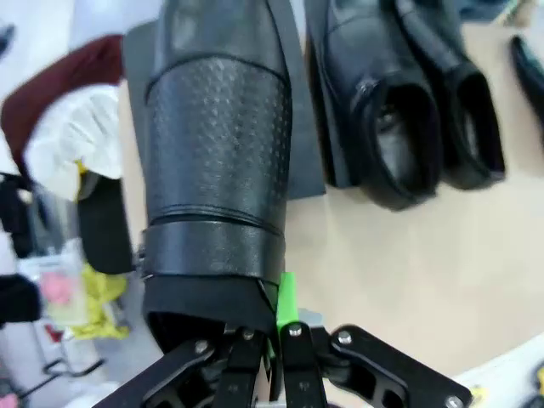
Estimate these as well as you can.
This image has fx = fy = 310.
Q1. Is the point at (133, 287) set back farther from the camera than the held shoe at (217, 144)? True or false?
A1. True.

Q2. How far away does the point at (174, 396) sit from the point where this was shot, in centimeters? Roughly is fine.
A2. Looks like 8 centimeters.

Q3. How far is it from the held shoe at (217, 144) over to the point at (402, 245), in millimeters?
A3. 367 millimeters or so.

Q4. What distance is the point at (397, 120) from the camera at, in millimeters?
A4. About 306 millimeters.

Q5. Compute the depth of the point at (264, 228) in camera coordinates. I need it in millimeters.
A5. It's 126 millimeters away.

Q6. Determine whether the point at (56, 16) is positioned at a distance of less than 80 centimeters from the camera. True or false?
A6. False.

